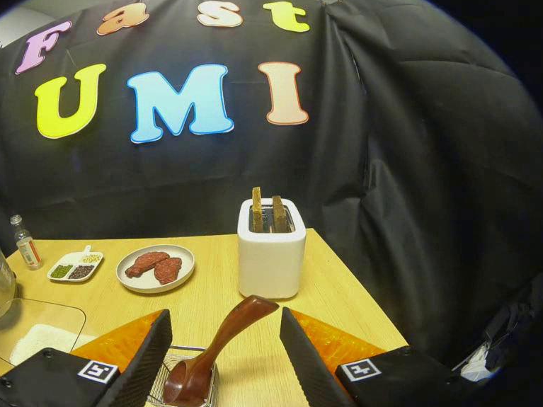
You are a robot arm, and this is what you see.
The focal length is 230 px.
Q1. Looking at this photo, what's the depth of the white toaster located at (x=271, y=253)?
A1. 0.38 m

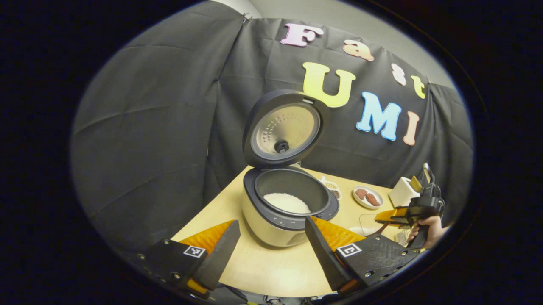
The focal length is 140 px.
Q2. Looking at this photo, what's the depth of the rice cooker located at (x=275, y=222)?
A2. 0.24 m

